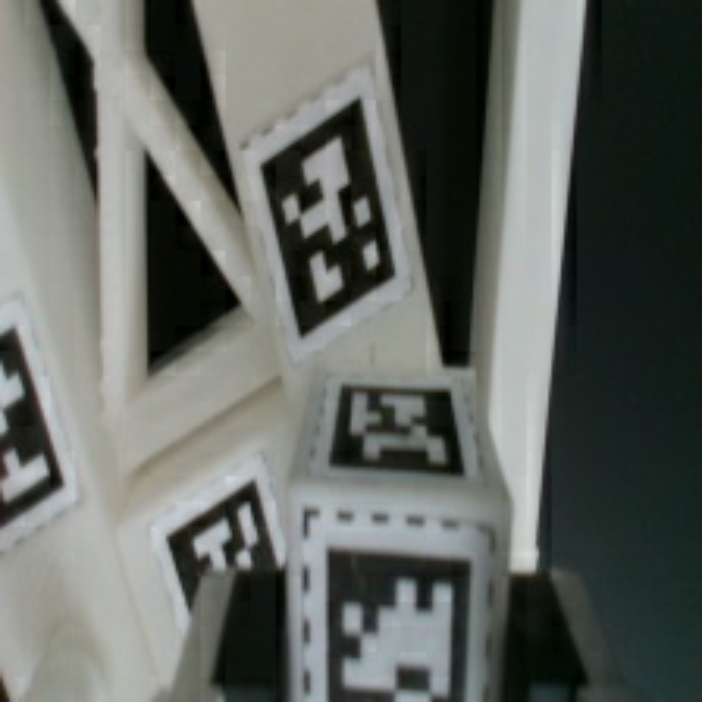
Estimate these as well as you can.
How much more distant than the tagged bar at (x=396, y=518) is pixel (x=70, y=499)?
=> By about 4.2cm.
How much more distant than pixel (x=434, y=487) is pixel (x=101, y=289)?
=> By about 4.5cm.
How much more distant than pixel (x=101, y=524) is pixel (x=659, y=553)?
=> By about 11.1cm.
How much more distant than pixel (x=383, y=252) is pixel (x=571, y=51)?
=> By about 5.5cm.
